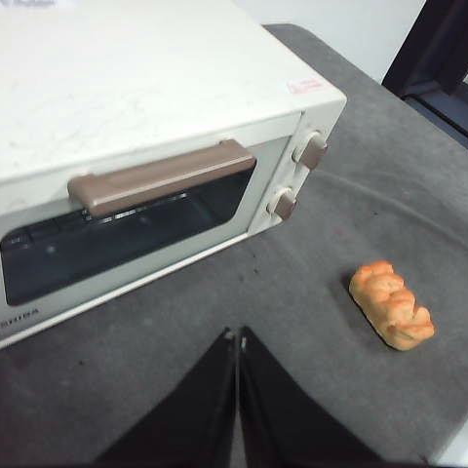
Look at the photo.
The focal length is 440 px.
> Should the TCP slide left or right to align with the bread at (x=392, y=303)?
Right
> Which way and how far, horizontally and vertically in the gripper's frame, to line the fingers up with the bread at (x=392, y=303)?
Right: 17.0 centimeters / down: 17.2 centimeters
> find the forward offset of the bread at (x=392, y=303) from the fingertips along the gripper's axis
32.7 centimeters
